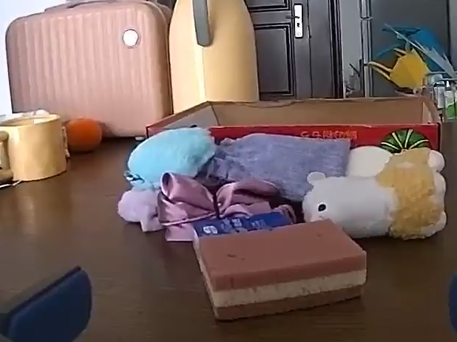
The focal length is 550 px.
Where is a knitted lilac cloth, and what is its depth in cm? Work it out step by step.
Position in the image: (282, 162)
Edges: (208, 163), (345, 172)
Apparent span = √((345 - 208)² + (172 - 163)²) = 137 px
Actual span ≈ 13.1 cm
Depth = focal length · actual span / apparent span = 550 · 13.1 / 137 = 52.6 cm
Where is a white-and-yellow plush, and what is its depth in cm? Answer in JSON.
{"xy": [378, 192], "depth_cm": 43.0}
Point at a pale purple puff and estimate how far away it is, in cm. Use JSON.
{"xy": [137, 203], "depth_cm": 49.7}
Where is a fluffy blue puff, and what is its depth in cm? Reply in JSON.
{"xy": [171, 151], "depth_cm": 50.0}
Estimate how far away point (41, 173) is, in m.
0.698
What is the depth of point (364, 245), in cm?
43.3
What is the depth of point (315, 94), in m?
5.221
